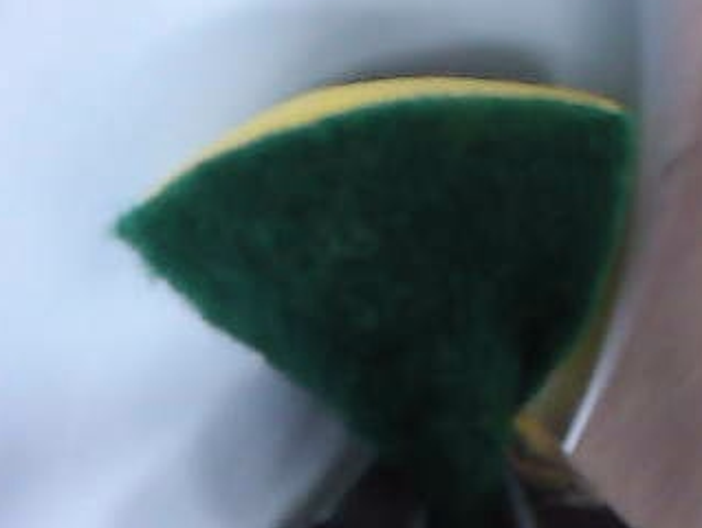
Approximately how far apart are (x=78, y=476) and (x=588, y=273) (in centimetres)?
11.6

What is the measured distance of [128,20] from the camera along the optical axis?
0.710 feet

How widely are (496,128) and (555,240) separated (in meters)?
0.021

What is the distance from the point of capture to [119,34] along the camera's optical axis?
0.216 meters

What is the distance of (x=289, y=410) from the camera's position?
0.215m

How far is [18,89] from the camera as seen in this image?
0.698ft

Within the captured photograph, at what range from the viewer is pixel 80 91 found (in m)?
0.215

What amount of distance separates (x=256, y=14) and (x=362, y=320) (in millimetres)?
115

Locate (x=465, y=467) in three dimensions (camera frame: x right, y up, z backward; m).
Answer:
(0.013, -0.023, -0.114)

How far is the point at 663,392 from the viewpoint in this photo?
229 millimetres

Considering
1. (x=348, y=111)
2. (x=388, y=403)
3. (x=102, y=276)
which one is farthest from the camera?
(x=102, y=276)

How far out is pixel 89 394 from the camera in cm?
21.0

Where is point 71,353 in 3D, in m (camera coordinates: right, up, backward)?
(-0.056, -0.018, -0.210)

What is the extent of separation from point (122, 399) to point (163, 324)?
17 millimetres

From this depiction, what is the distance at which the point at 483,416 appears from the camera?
114mm

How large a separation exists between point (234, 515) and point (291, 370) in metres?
0.087

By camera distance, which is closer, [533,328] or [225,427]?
[533,328]

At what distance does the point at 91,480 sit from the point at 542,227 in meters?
0.114

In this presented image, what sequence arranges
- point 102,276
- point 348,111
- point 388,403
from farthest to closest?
1. point 102,276
2. point 348,111
3. point 388,403

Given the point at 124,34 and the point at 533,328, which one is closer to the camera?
the point at 533,328

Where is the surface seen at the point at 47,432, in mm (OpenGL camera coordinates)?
(-60, -34, -208)

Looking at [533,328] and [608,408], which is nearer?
[533,328]

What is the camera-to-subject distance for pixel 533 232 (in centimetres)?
14.2
